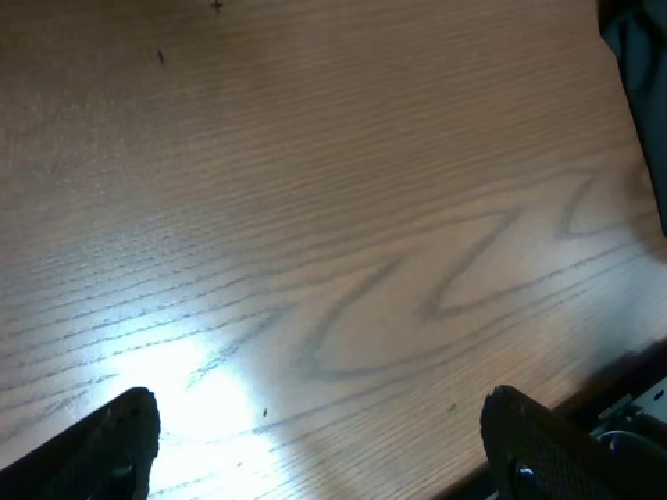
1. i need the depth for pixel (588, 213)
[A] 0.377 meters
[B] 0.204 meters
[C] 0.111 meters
A
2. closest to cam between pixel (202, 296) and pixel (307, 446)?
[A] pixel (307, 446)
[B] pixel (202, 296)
B
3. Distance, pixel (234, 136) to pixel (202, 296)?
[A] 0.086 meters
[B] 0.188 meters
A
